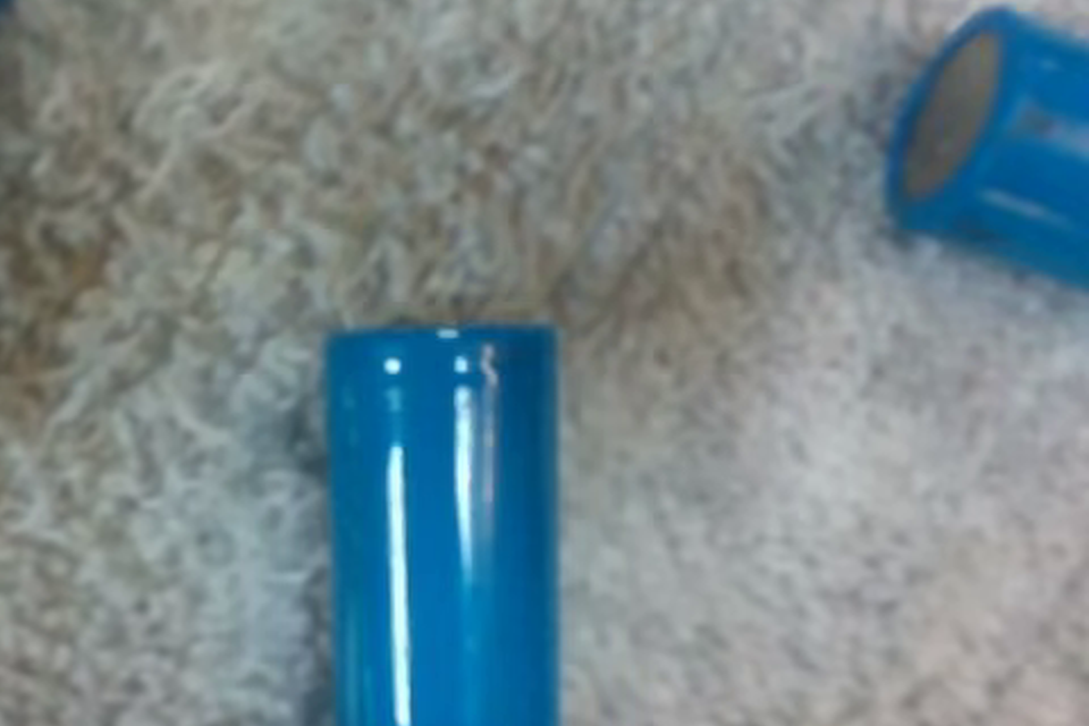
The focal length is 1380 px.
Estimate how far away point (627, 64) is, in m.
0.114
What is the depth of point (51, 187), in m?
0.108
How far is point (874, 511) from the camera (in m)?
0.123
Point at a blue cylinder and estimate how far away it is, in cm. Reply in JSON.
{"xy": [441, 414], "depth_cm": 8.7}
